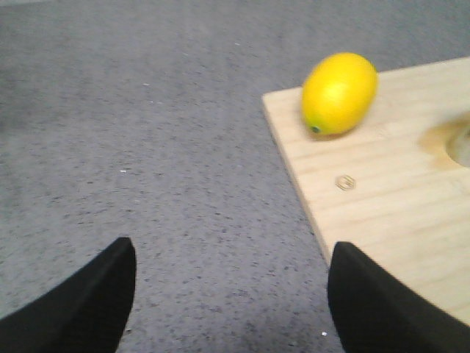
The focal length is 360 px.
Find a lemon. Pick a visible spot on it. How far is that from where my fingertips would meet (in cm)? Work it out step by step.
Where the fingertips would meet: pixel (234, 264), depth ≈ 11.6 cm
Lemon: pixel (340, 87), depth ≈ 32.0 cm
Ahead = object depth - fingertip depth = 32.0 - 11.6 = 20.4 cm
Right of the fingertips ≈ 9.3 cm
Down from the fingertips ≈ -9.8 cm
Total distance = √(ahead² + right² + down²) = √(20.4² + 9.3² + (-9.8)²) = 24.5 cm
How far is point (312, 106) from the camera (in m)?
0.331
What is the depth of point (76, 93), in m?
0.429
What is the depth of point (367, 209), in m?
0.307
